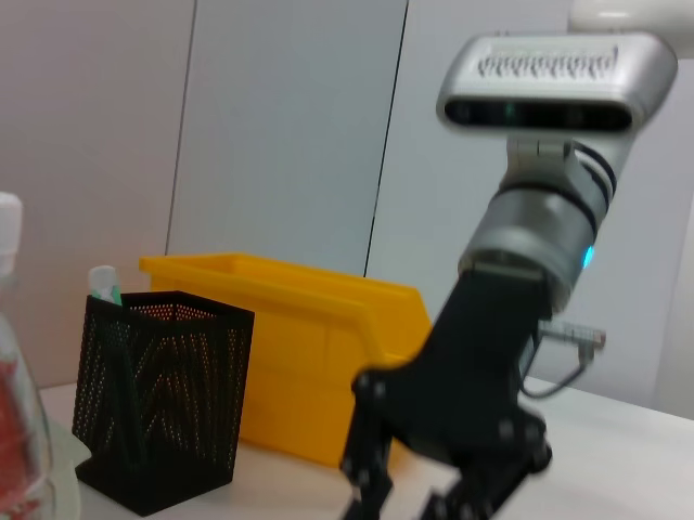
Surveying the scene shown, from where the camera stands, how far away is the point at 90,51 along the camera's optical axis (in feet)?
1.71

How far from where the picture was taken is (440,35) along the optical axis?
923 mm

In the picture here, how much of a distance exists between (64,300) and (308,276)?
0.666 feet

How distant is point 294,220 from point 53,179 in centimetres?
33.1

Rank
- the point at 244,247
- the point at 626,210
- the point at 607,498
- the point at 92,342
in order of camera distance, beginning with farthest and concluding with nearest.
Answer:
the point at 626,210 > the point at 244,247 > the point at 607,498 > the point at 92,342

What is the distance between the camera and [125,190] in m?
0.57

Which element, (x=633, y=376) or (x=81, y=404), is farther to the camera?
(x=633, y=376)

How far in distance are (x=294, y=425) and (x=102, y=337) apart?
6.10 inches

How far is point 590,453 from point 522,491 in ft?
0.45

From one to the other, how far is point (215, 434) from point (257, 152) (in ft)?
1.27

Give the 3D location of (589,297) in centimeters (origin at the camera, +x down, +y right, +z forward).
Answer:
(4.4, 31.6, 84.3)

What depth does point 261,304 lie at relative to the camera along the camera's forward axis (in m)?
0.47

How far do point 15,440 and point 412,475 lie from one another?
372 millimetres

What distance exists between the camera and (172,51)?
0.59 m

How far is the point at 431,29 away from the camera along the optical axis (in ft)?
3.05

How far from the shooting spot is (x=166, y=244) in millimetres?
627

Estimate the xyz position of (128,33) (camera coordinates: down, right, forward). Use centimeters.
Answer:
(-18.9, -17.4, 54.7)

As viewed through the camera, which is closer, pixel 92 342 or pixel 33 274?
pixel 92 342

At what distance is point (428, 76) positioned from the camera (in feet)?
3.05

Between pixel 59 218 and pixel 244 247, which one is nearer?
pixel 59 218

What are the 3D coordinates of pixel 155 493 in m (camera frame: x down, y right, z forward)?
(0.128, -0.102, 0.368)

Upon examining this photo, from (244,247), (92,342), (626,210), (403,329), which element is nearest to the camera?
(92,342)

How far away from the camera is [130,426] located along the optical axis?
14.50 inches
